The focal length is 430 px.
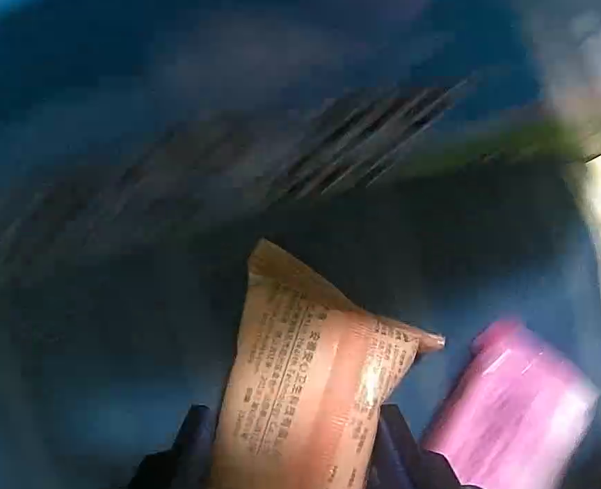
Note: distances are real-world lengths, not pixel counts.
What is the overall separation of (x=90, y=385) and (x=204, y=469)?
4.2 centimetres

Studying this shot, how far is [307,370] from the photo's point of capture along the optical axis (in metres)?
0.096

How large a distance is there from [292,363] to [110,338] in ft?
0.168

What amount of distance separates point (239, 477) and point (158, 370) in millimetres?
37

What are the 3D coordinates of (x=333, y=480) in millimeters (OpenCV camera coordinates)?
(8, 53, 87)

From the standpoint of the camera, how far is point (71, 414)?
0.100 metres

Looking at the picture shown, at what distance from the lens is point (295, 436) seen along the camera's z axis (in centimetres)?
9.0

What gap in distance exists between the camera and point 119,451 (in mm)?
100

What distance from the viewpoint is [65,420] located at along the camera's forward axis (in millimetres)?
100

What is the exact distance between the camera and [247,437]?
0.091m

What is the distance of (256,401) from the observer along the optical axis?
0.309ft

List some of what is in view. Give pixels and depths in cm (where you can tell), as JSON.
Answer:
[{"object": "blue cardboard box", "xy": [9, 193]}, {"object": "orange-brown snack packet", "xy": [308, 409], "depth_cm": 9.2}, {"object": "pink packet", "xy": [510, 423]}]

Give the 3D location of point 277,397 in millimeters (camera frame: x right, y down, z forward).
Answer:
(-5, 35, 94)

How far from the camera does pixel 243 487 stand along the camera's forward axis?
8.8cm

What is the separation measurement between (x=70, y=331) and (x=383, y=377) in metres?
0.086
